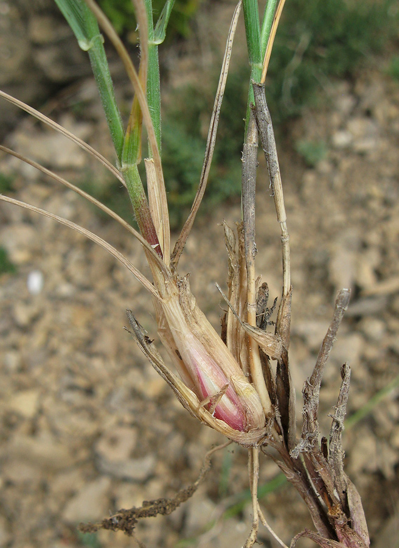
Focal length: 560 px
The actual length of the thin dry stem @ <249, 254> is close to 59 millimetres.
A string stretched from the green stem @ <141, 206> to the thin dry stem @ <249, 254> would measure 23 millimetres.
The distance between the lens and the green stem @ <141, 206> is 101 millimetres.
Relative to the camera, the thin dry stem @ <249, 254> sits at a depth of 108 millimetres.
